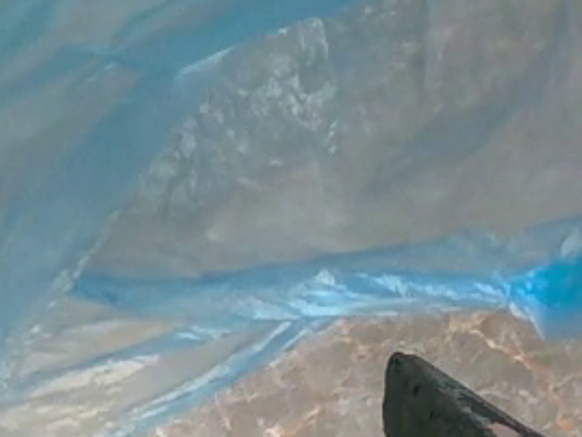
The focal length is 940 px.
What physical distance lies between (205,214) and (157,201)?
22 millimetres

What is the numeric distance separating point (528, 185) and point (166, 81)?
0.19 meters

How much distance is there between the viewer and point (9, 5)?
345mm

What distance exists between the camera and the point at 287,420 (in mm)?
401

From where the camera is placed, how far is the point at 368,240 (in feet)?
1.38

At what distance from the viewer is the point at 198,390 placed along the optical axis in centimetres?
38.2

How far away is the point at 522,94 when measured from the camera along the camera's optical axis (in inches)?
18.17

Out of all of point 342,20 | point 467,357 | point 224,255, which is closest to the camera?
point 224,255

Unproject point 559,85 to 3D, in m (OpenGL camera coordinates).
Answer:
(0.126, 0.063, -0.472)

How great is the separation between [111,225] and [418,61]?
16.1 centimetres

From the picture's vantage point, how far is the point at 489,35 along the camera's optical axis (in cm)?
45.1

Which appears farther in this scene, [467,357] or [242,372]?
[467,357]

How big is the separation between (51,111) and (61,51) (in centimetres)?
2.4

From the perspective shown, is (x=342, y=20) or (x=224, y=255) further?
(x=342, y=20)

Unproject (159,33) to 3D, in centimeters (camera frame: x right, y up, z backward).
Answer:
(-5.3, 7.3, -37.3)

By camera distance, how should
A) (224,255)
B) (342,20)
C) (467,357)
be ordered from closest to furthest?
(224,255)
(342,20)
(467,357)

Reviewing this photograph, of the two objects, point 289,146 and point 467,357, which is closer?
point 289,146

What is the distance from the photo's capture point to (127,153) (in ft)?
1.21

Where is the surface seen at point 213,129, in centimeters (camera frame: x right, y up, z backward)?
(-3.3, 3.6, -38.5)

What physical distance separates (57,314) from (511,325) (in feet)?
0.72

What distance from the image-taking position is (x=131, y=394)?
368 millimetres

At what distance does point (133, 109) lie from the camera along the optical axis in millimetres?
369

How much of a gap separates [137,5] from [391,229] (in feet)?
0.49
